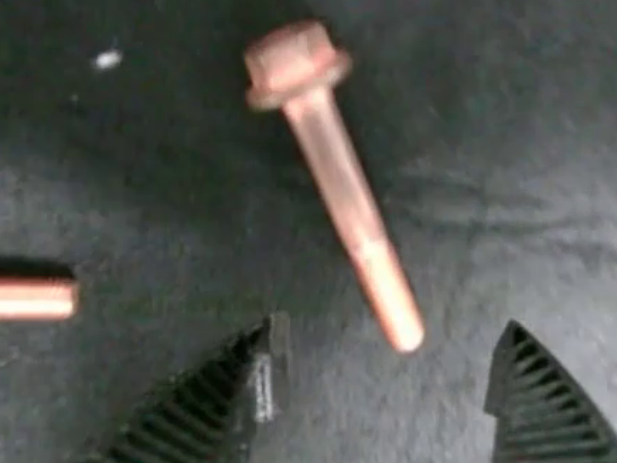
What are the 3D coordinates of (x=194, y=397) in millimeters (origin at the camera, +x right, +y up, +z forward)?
(-19, -27, 105)

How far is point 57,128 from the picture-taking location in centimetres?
12.9

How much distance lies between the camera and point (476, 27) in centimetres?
12.0

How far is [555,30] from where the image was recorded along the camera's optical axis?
0.393ft

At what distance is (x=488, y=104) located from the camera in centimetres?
12.5

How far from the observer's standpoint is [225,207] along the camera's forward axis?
13.4cm

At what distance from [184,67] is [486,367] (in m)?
0.093

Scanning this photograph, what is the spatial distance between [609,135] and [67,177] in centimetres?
10.8

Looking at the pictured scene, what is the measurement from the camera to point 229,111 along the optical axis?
12.7 centimetres

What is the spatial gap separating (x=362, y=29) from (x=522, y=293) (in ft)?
0.217

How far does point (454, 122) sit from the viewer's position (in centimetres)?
12.6

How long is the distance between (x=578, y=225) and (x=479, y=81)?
1.49 inches

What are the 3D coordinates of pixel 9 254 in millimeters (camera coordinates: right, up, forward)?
(-64, -5, 139)

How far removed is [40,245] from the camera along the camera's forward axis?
0.452 ft

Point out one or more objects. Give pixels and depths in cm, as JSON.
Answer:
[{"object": "copper bolt", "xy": [329, 180], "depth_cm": 12.9}]
